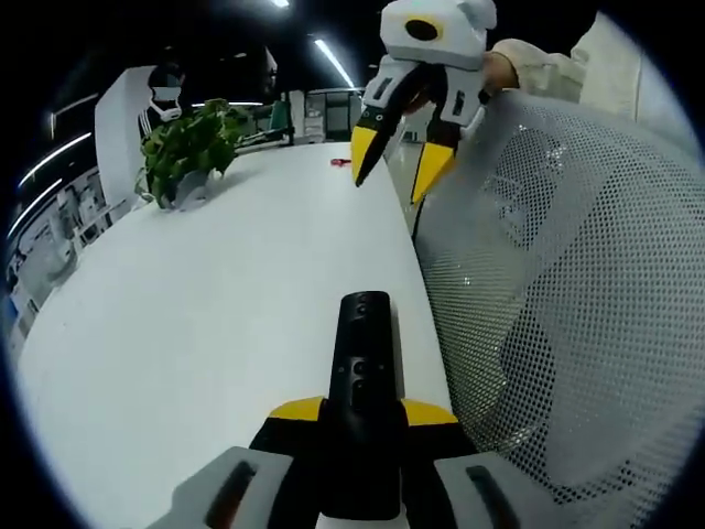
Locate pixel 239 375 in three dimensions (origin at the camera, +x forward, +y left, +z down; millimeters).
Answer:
(132, 84, 61)

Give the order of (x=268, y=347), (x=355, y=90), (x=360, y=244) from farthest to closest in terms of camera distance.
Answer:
(x=355, y=90) > (x=360, y=244) > (x=268, y=347)

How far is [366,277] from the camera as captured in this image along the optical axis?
21.3 cm

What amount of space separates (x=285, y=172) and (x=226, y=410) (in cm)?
62.9

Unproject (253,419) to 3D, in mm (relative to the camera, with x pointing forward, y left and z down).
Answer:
(110, 66, 80)

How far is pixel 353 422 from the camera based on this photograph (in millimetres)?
97

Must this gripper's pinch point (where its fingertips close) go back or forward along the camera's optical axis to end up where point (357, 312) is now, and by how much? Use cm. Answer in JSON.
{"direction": "forward", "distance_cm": 2.6}

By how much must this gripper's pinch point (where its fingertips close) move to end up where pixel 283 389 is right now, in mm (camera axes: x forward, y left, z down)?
(3, 48, 14)

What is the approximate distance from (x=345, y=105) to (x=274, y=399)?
262.26 inches

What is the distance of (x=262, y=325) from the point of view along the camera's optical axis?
0.167 meters

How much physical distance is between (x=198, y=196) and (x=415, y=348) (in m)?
0.583

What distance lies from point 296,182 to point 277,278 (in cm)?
35.7

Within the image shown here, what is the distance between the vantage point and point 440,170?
137mm

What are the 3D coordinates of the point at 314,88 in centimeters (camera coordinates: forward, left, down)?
(439.5, 132.8, -517.3)

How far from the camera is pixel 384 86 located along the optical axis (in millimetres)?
133

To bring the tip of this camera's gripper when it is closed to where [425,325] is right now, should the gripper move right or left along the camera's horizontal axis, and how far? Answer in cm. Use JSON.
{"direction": "right", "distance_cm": 4.8}

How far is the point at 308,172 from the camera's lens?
55.7cm

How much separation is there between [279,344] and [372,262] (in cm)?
12.2

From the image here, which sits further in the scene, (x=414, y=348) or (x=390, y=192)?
(x=390, y=192)

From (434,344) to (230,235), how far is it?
11.68 inches

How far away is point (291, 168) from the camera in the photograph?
62.3cm

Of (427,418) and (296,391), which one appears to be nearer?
(427,418)

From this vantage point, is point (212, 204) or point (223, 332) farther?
point (212, 204)

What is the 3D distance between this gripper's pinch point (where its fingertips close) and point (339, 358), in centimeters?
1.5

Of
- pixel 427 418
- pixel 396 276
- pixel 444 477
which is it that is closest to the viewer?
pixel 444 477

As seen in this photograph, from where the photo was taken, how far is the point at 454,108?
0.401 feet

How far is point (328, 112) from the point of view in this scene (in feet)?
16.097
